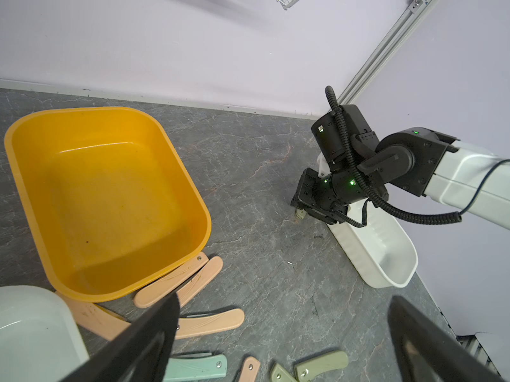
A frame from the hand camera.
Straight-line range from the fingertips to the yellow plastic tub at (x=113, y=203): 32.4 cm.
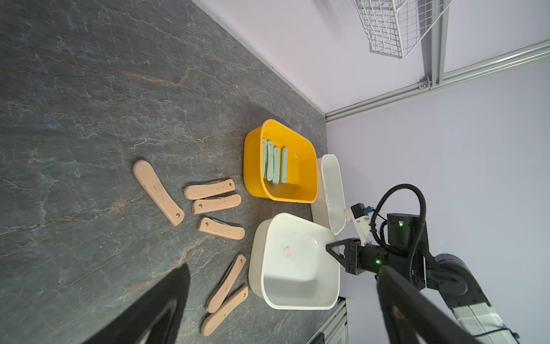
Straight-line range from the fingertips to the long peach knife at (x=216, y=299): 29.4 cm.
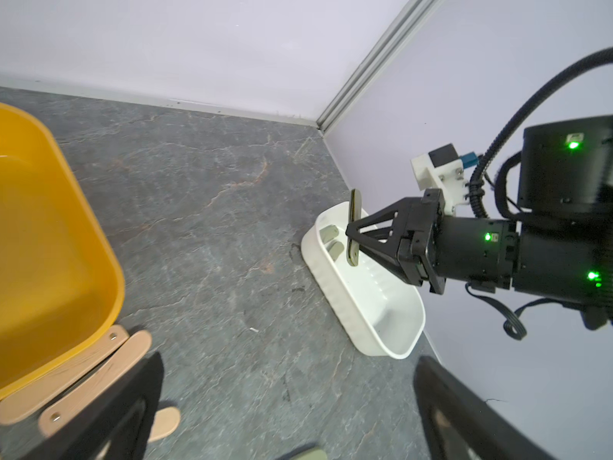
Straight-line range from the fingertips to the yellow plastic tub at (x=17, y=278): 29.6 cm.
